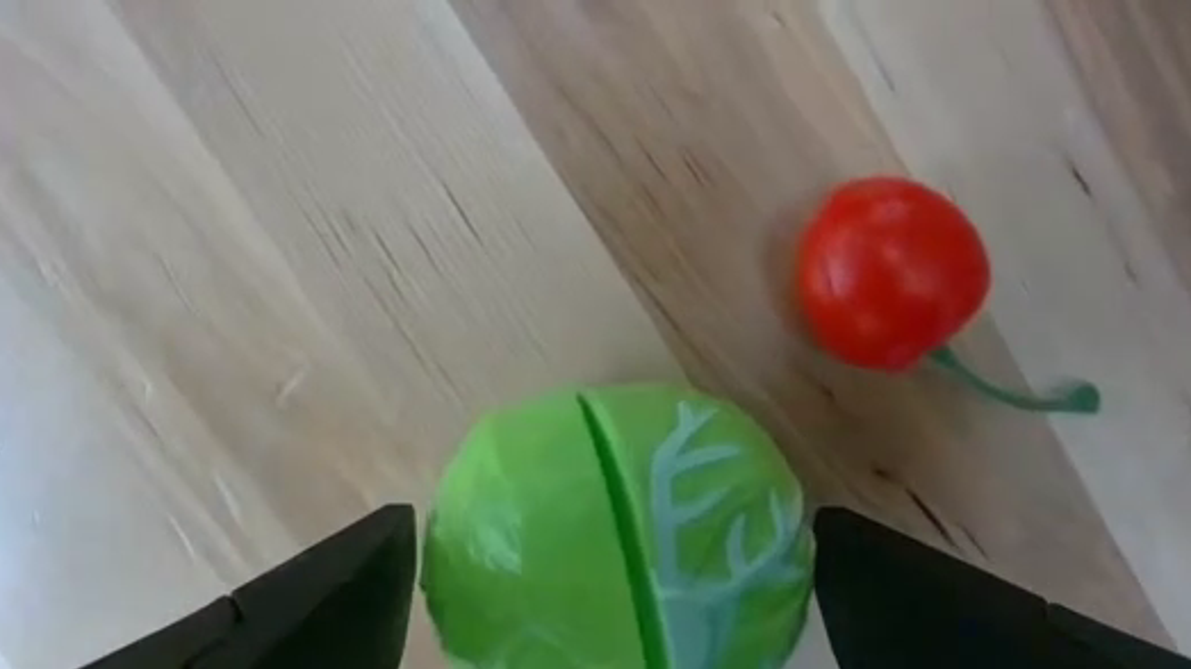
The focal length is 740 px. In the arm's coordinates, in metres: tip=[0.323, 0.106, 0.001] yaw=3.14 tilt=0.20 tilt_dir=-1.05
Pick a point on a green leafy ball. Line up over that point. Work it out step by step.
Green leafy ball: pixel (615, 556)
Spot straight below the gripper: (632, 545)
Gap right in the image ≈ -0.002 m
Gap up in the image ≈ 0.007 m
Image right, in the arm's axes = (cos(yaw), sin(yaw)) = (cos(3.14), sin(3.14)) = (-1.000, 0.002)
Image up, in the arm's axes = (-sin(yaw), cos(yaw)) = (-0.002, -1.000)
Move = gap right × image right + gap up × image up = -0.002 × (-1.000, 0.002) + 0.007 × (-0.002, -1.000) = (0.002, -0.007) m
Goal = tip + move = (0.323, 0.106) + (0.002, -0.007) = (0.325, 0.099) m
Distance to move = √(0.002² + (-0.007)²) = 0.007 m
Already lined up (within 0.02 m)? 0.007 < 0.02, so yes
